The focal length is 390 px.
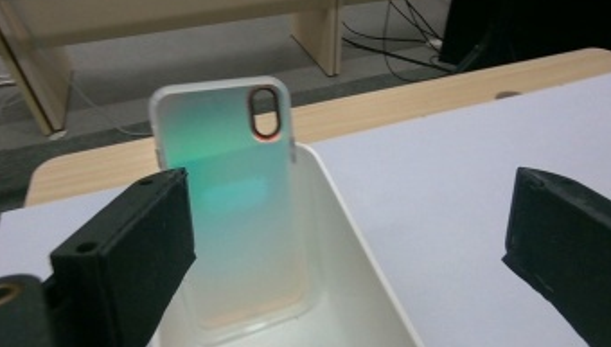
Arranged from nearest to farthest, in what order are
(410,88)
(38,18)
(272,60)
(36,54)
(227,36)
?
1. (410,88)
2. (38,18)
3. (36,54)
4. (272,60)
5. (227,36)

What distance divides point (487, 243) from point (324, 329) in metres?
0.146

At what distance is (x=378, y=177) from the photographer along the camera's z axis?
354mm

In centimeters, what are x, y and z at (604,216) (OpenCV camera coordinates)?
(4.7, 0.7, 6.0)

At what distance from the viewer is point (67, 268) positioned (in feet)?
0.211

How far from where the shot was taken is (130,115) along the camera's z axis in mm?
1725

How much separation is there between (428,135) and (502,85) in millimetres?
202

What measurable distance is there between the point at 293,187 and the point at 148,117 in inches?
64.38

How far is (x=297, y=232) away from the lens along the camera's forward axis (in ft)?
0.864

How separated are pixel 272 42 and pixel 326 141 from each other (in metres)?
2.044

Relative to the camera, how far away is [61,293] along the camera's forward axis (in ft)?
0.216

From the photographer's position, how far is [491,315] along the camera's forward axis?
0.831 feet

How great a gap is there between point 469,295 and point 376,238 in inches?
3.02

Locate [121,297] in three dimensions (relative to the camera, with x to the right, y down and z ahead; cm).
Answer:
(-3.2, 2.1, 6.9)

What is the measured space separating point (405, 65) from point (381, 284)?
1.962 metres

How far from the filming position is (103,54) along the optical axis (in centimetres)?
218.7

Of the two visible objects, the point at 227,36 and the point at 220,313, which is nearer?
the point at 220,313

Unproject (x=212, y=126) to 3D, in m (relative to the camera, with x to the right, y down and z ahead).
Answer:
(-0.050, -0.026, 0.215)

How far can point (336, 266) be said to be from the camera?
224mm

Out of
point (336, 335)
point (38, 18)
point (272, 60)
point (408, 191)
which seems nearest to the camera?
point (336, 335)

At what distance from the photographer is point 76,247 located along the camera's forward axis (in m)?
0.066

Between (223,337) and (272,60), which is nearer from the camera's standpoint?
(223,337)
